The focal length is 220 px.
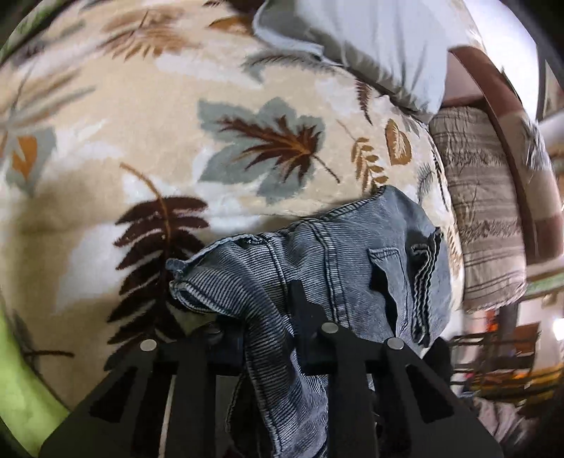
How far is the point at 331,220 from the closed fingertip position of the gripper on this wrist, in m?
0.072

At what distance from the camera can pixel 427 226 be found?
26.8 centimetres

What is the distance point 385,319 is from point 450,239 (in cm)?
47.6

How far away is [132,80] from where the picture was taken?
0.422 feet

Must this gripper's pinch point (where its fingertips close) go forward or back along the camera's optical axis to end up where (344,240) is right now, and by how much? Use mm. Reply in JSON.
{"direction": "forward", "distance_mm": 26}

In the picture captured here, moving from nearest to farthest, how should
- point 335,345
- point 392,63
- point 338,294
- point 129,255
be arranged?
point 335,345, point 129,255, point 338,294, point 392,63

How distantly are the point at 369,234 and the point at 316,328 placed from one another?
0.127 metres

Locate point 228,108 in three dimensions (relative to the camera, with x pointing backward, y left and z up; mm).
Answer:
(-176, 40, 112)

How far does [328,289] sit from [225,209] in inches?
3.51

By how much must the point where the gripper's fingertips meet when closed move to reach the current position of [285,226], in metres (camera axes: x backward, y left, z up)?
(-0.044, -0.011, 0.037)

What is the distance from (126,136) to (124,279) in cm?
10.2

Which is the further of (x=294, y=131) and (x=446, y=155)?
(x=446, y=155)

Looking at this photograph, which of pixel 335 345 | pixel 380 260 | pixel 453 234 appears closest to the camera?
pixel 335 345

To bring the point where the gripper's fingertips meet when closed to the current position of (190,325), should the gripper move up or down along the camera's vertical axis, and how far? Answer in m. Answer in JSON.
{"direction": "down", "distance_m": 0.025}

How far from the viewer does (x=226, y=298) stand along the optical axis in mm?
92

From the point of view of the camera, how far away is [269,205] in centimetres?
17.2

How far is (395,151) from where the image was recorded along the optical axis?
354mm

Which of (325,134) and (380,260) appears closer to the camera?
(380,260)

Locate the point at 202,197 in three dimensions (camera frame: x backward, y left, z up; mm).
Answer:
(-144, 48, 22)

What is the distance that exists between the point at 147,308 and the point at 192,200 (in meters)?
0.077

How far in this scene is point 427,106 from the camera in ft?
1.350

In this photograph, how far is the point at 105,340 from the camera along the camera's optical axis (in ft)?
0.285

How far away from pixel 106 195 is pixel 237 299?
0.348 ft

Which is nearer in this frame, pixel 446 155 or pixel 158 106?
pixel 158 106

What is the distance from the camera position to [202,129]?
6.20 inches

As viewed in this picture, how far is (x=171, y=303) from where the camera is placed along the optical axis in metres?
0.117

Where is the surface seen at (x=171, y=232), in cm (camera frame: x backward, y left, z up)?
(-12.8, 6.3, -0.2)
